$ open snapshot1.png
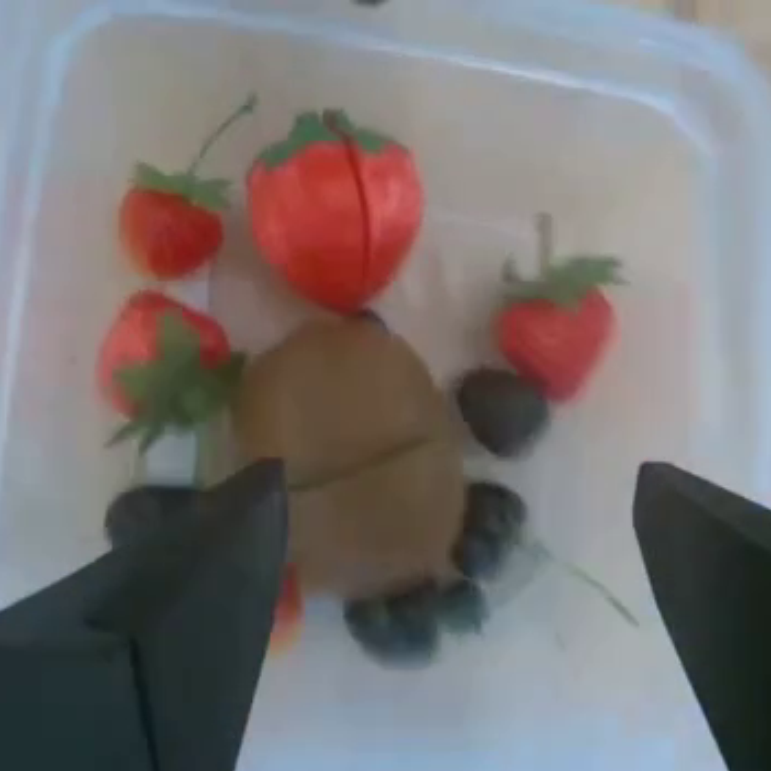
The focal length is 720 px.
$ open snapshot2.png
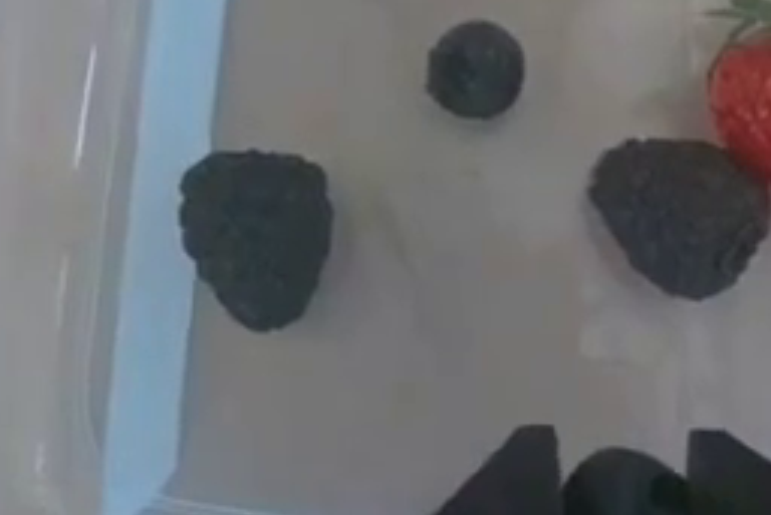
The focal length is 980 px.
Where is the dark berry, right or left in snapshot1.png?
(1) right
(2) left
(1) right
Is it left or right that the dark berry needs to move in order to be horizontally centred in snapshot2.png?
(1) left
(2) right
(2) right
